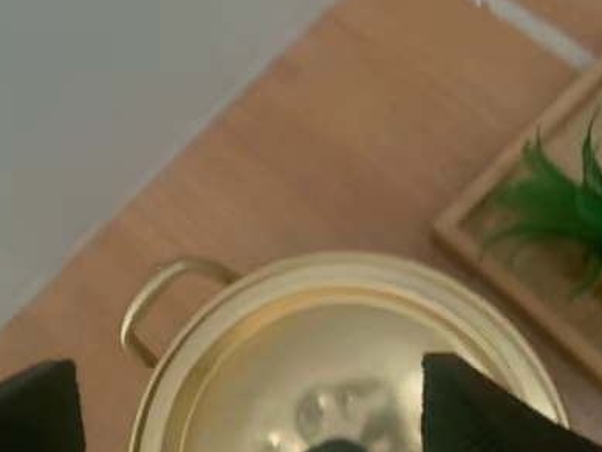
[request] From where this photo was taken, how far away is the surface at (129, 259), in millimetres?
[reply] Close to 349 mm.
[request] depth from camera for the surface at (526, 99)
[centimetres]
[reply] The camera is 32.3 cm from the surface at (526, 99).
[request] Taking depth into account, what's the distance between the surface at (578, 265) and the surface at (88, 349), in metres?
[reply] Looks like 0.263 m.
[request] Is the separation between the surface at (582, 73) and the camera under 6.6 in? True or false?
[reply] False
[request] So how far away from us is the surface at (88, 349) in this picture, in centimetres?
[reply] 33.9 cm, roughly.
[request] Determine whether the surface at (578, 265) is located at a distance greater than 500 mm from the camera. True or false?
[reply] False
